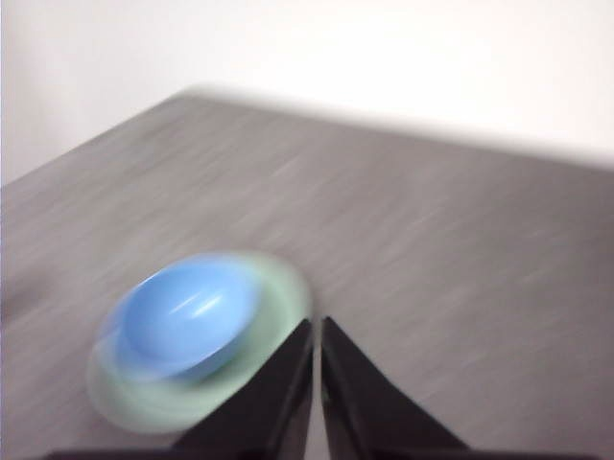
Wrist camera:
Input: what is distance of the plate at pixel [279, 307] to the camera
Use meters.
Output: 0.484 metres.
Input: What's the distance to point [111, 237] from the camera position? Use meters.
Output: 0.620 metres.
Input: Compare point [96, 104] with the bowl at pixel [187, 317]: which one is closer to the camera?
Output: The bowl at pixel [187, 317].
Input: Which is nearest the camera out of point [162, 267] and point [296, 95]?
Output: Point [162, 267].
Input: Tell me if point [438, 316] is nearer to the camera than 0.77 metres. Write 1 for yes and 0 for no.
Output: 1
Input: Tell me the distance from the viewpoint to point [468, 149]. Use meters.
Output: 0.720 metres.
Input: How far away from the viewer does point [177, 110] sit? Use meters.
Output: 0.954 metres.
